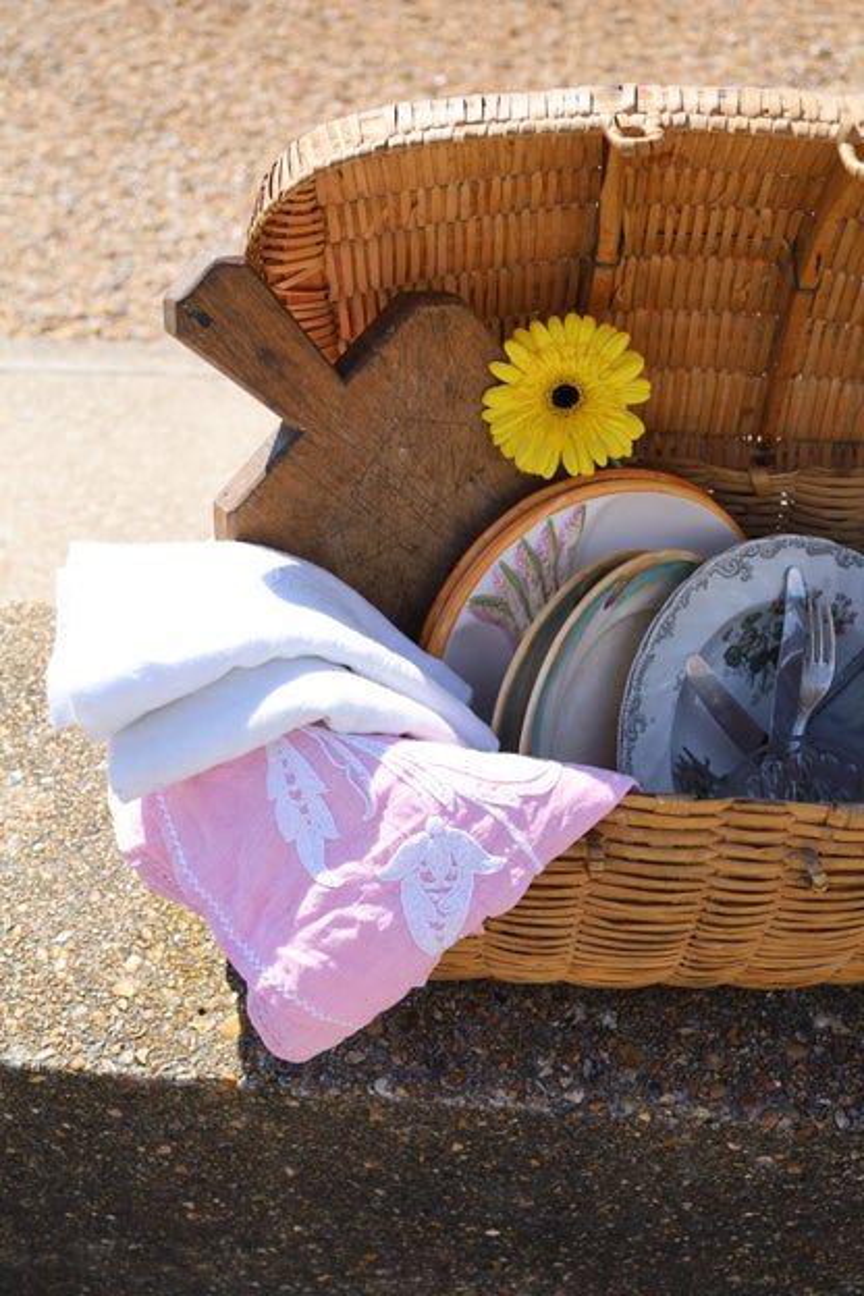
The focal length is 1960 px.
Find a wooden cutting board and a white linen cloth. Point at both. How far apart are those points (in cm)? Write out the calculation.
Wooden cutting board: at (356, 437), depth ≈ 152.6 cm
White linen cloth: at (231, 661), depth ≈ 134.1 cm
Offset across the image ≈ 19.0 cm
Depth offset = 152.6 - 134.1 = 18.5 cm
Distance = √(offset across the image² + depth offset²) = √(19.0² + 18.5²) = 26.5 cm
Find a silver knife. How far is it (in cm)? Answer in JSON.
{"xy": [790, 657], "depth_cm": 156.8}
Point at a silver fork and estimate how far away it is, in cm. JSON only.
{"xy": [817, 661], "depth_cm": 154.7}
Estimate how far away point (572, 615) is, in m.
1.52
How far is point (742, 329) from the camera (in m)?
1.61
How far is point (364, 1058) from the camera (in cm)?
152.4
